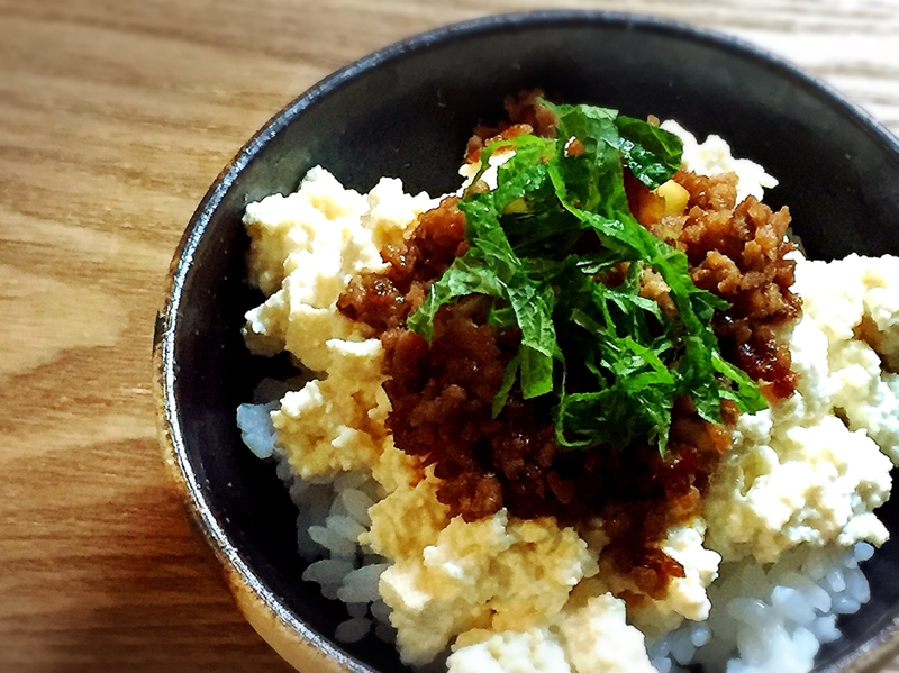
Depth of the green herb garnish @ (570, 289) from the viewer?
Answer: 21.9 cm.
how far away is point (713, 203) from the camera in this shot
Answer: 23.3 cm.
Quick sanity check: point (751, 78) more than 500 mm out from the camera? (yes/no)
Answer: No.
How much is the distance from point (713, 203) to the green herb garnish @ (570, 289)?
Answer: 3.3 cm.
